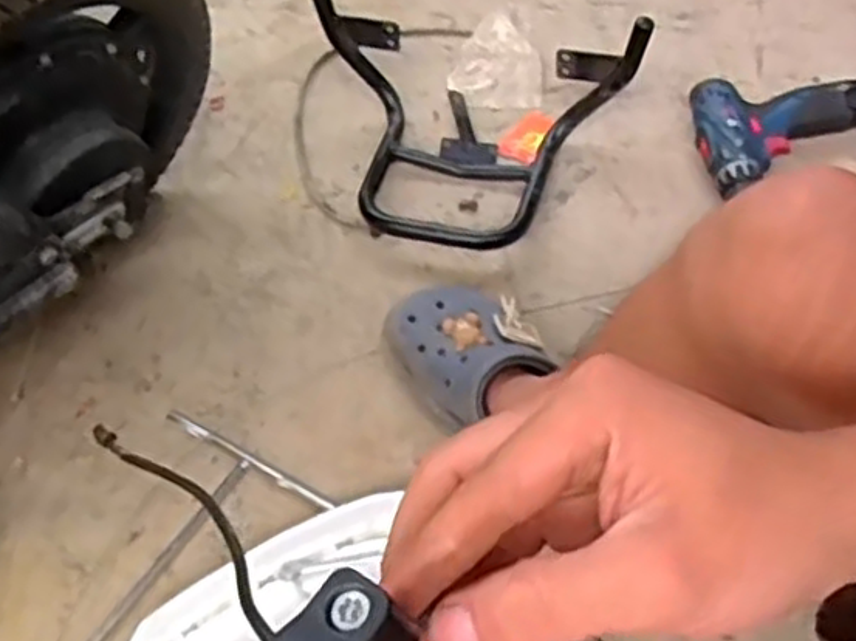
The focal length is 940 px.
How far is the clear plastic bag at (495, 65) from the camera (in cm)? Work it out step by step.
Endpoints: (502, 8), (502, 110)
Physical size ≈ 11.6 cm
Apparent size = 110 − 8 = 102 px
Depth = focal length × physical size ÷ apparent size = 940 × 11.6 ÷ 102 = 106.9 cm
